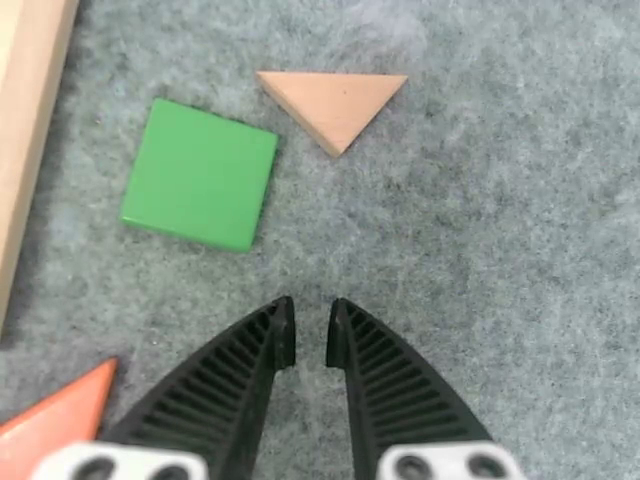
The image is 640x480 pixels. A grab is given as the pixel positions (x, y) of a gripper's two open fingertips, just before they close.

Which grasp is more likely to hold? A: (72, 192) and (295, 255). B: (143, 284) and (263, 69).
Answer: A

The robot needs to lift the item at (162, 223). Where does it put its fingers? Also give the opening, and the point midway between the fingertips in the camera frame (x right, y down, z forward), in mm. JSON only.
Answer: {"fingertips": [[95, 149], [300, 208]], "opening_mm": 57, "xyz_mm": [-36, -17, 127]}

